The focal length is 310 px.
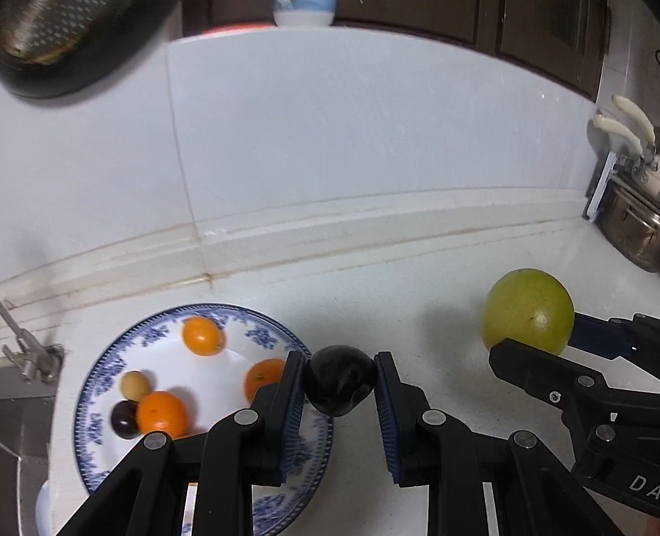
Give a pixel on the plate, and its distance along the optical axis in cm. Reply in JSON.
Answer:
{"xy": [94, 393], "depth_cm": 19.3}

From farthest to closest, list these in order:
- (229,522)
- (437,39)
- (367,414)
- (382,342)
(437,39) → (382,342) → (367,414) → (229,522)

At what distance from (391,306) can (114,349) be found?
27.6 cm

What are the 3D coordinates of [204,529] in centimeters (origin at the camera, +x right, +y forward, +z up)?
(-2.5, 3.9, -4.9)

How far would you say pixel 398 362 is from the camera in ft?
0.81

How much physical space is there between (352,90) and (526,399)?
328 millimetres

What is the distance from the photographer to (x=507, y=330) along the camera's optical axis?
0.408 ft

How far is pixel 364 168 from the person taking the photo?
0.32m

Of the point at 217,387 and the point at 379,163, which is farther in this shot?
the point at 379,163

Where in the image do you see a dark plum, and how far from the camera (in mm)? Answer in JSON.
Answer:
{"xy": [339, 386], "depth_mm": 102}

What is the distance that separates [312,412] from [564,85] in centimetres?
66.4

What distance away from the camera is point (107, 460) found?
15.3 cm

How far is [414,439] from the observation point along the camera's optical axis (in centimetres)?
7.0

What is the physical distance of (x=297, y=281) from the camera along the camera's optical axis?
0.33 meters

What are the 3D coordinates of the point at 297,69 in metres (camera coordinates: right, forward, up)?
(-0.031, 0.235, 0.179)

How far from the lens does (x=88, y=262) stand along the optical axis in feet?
0.89

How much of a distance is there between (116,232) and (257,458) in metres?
0.31

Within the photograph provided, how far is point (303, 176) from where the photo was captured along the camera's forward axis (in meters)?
0.31

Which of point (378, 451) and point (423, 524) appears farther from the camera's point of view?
point (378, 451)
